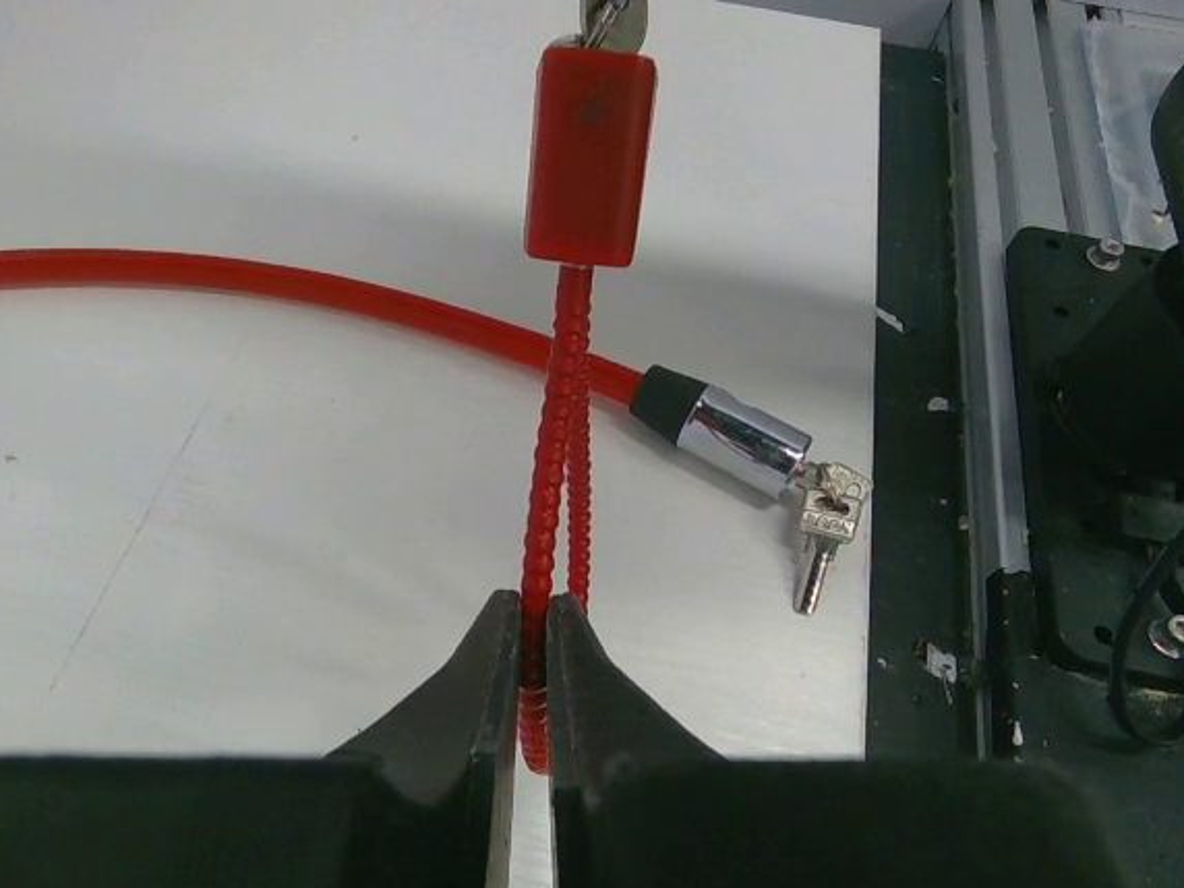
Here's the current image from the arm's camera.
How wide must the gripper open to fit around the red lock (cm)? 1.7
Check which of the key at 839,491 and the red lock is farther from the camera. key
